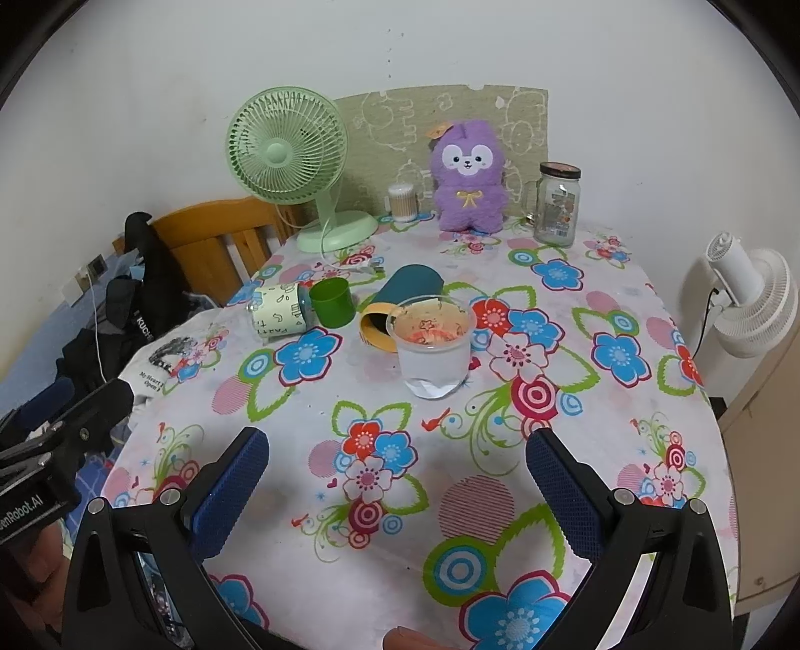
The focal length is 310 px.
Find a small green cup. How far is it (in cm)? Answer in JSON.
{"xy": [331, 303], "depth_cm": 35.8}
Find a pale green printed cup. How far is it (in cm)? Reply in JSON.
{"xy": [278, 315], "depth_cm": 34.5}
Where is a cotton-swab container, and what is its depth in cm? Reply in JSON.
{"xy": [403, 202], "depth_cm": 58.0}
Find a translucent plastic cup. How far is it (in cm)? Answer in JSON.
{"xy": [434, 350], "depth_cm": 23.6}
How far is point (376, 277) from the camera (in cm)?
45.7
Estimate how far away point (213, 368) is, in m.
0.363
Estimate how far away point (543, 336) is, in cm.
32.2
